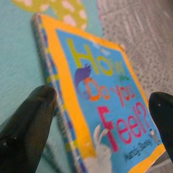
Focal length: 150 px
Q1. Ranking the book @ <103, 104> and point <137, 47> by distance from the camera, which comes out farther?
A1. Point <137, 47>.

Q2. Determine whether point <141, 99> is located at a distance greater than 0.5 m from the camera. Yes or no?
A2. No.

